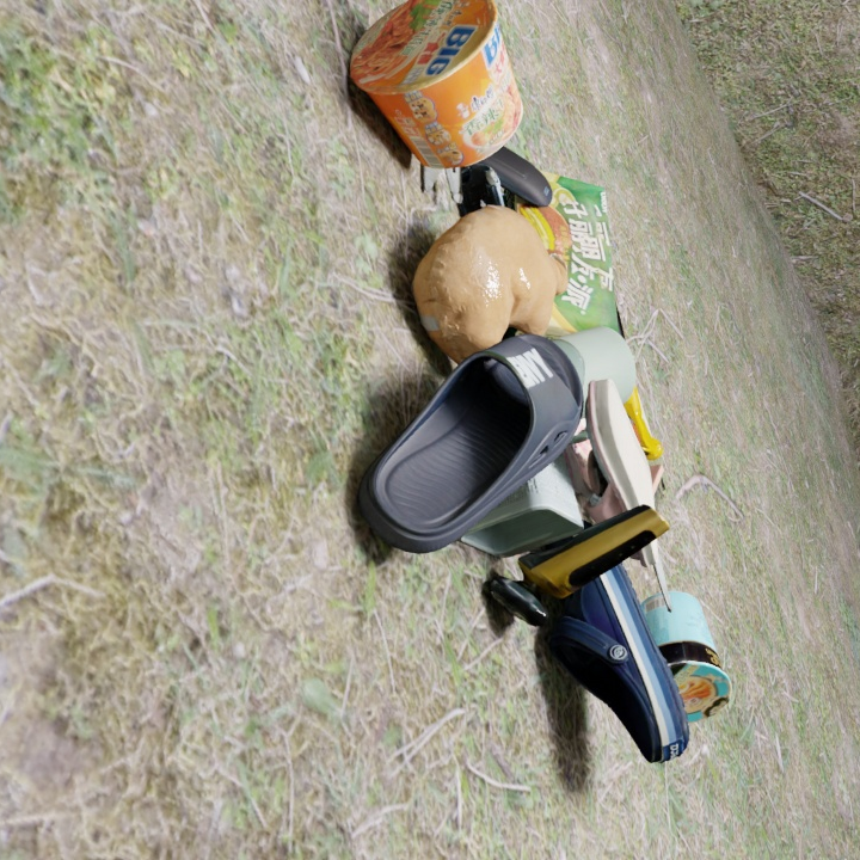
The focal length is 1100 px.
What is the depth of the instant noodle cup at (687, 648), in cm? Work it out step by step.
Edge pixels: (661, 594), (709, 716)
Physical span across the view: about 14.8 cm
Span in the image = sqrt((709 - 661)^2 + (716 - 594)^2) = 131 px
Depth = focal length * physical span / span in the image = 1100 * 14.8 / 131 = 124.3 cm
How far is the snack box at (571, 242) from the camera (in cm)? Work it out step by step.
Edge pixels: (549, 172), (574, 332)
Physical span across the view: about 18.0 cm
Span in the image = sqrt((574 - 549)^2 + (332 - 172)^2) = 162 px
Depth = focal length * physical span / span in the image = 1100 * 18.0 / 162 = 122.2 cm
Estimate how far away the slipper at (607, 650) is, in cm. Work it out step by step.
Edge pixels: (578, 587), (658, 762)
Physical span across the view: about 18.5 cm
Span in the image = sqrt((658 - 578)^2 + (762 - 587)^2) = 192 px
Depth = focal length * physical span / span in the image = 1100 * 18.5 / 192 = 106.0 cm
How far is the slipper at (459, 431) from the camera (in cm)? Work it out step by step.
Edge pixels: (369, 527), (571, 360)
Physical span across the view: about 21.1 cm
Span in the image = sqrt((571 - 369)^2 + (527 - 360)^2) = 262 px
Depth = focal length * physical span / span in the image = 1100 * 21.1 / 262 = 88.6 cm
